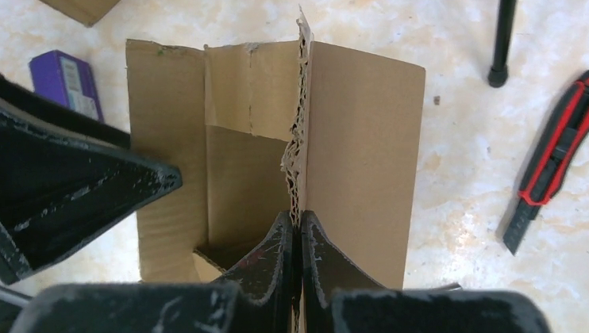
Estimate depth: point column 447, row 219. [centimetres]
35.0 centimetres

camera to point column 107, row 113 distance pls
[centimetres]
44.3 centimetres

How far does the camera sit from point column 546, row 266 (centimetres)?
32.6 centimetres

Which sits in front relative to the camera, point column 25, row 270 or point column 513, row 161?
point column 25, row 270

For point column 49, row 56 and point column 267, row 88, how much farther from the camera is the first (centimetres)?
22.9 centimetres

